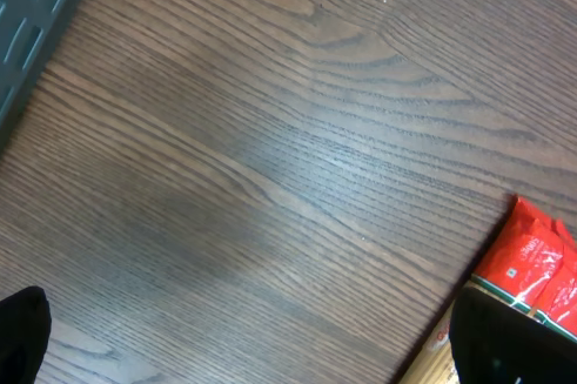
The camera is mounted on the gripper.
Point to the pasta package.
=> [548, 273]
